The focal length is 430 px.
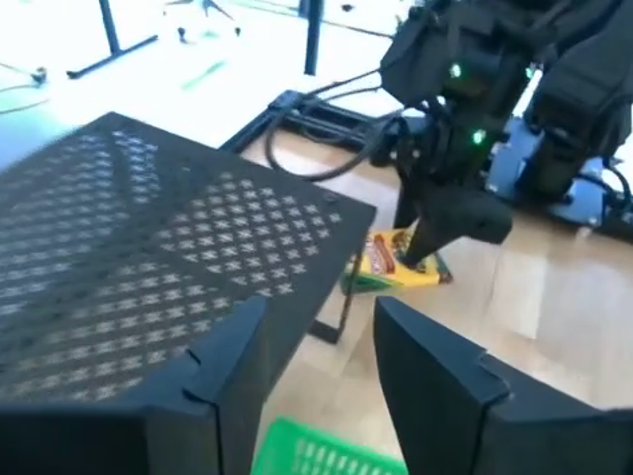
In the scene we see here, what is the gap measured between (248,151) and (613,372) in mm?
458

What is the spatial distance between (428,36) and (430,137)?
0.269ft

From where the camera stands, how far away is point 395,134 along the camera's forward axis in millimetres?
384

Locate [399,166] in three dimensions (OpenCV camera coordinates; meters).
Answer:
(0.072, -0.062, 0.388)

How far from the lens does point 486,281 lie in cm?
45.5

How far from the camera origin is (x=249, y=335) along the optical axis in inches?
3.14

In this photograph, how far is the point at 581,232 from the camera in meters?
0.53

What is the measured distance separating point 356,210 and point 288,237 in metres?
0.05

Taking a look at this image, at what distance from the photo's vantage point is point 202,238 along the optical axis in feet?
0.81

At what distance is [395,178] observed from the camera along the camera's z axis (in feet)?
1.87

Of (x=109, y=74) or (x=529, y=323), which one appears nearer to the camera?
(x=529, y=323)

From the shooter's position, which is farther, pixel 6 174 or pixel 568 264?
pixel 568 264

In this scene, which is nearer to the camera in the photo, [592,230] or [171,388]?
[171,388]

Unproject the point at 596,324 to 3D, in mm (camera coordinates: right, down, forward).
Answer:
(264, 83, 431)

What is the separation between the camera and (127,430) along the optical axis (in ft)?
0.11

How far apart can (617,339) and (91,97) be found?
254.3 centimetres

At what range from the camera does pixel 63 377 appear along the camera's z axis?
0.581 ft

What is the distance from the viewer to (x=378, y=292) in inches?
16.96

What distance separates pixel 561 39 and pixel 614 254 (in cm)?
28.9

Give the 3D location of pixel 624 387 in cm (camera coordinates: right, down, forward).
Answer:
(25.9, 12.7, 38.5)

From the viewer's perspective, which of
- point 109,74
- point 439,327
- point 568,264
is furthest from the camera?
point 109,74

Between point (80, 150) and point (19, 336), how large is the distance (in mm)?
156

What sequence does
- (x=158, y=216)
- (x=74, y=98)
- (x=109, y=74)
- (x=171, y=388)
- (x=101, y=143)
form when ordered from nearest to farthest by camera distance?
(x=171, y=388) → (x=158, y=216) → (x=101, y=143) → (x=74, y=98) → (x=109, y=74)
